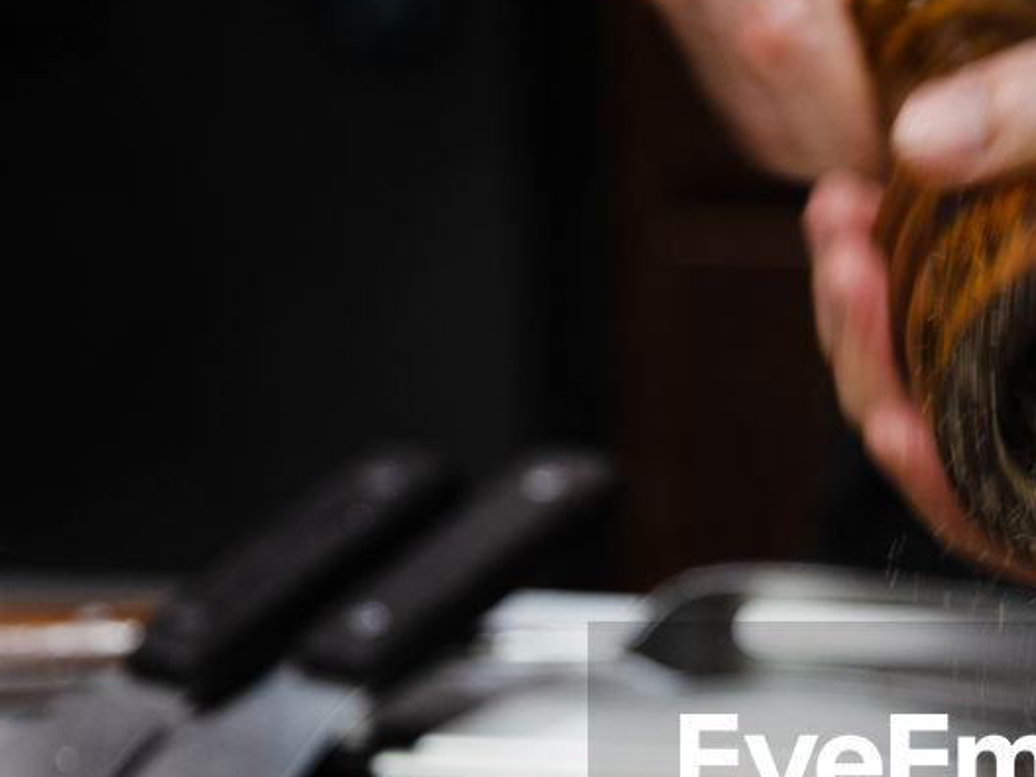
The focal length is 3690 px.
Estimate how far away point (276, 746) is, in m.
0.720
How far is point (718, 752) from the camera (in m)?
0.736
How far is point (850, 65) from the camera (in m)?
0.612
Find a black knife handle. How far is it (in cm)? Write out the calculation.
Position in the image: (287, 571)
Opposite edges: (144, 677), (439, 455)
Size in pixels = √((439 - 144)² + (677 - 455)²) = 369 px
True size ≈ 7.6 cm
Distance from the camera = focal length · true size / size in pixels = 3690 · 7.6 / 369 = 76.0 cm
